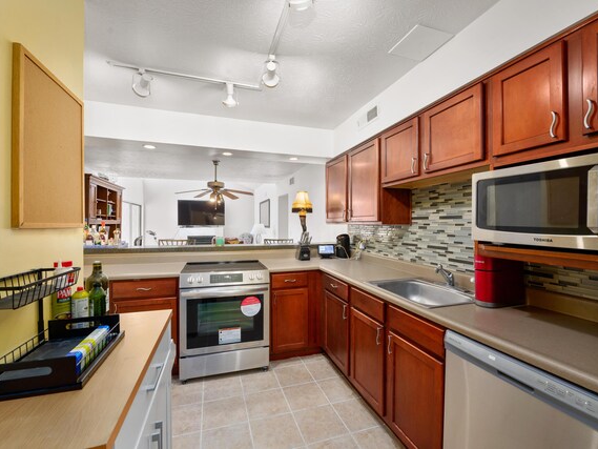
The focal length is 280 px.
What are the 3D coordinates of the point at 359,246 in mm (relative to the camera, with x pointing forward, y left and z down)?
(3008, -655, 237)

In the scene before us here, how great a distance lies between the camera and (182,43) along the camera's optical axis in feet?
5.68

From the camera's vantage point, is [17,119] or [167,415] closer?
[17,119]

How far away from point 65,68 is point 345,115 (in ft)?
7.24

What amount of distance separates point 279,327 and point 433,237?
60.2 inches

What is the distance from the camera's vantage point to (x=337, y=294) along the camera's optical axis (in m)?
2.32

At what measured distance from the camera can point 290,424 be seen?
71.1 inches

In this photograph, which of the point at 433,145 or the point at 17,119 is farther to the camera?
the point at 433,145

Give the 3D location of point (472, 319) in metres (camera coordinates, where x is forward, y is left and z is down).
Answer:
(1.24, -0.77, 0.42)

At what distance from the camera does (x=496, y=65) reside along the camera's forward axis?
137 cm

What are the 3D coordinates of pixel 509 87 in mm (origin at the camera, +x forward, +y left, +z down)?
(1305, -981, -637)

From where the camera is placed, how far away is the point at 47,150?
1.03 metres

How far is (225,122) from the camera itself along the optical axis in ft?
9.29

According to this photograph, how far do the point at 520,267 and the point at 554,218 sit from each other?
54cm

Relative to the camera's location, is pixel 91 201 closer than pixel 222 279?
No

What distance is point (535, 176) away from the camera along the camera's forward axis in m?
1.10

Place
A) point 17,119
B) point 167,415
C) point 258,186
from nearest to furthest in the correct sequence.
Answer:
point 17,119
point 167,415
point 258,186

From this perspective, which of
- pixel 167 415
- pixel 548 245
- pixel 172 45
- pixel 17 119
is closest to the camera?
pixel 17 119

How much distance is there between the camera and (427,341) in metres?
1.36

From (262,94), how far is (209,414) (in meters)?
2.44

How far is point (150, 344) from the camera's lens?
3.27ft

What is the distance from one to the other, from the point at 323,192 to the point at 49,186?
3206 millimetres

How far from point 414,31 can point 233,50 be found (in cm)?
109
